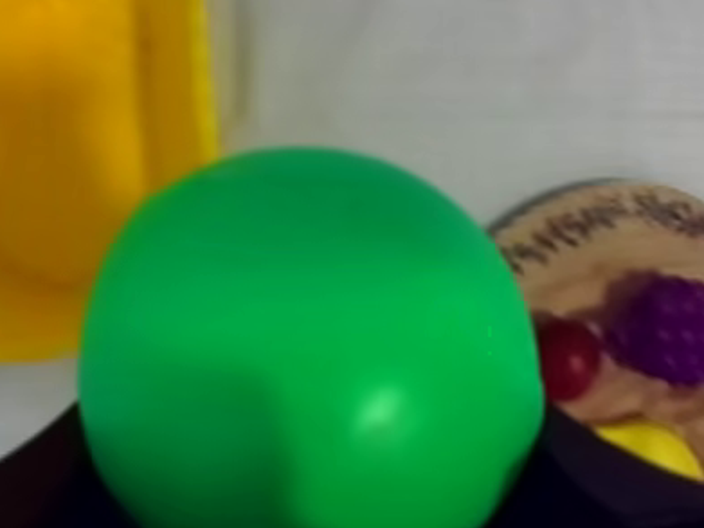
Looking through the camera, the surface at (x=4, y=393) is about 37.8cm away.
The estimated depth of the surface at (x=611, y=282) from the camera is 43.6cm.
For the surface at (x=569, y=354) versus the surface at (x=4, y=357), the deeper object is the surface at (x=569, y=354).
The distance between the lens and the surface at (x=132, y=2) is 36.5cm.
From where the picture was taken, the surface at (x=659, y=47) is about 46.8cm away.
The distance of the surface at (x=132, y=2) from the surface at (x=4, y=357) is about 21.3cm.
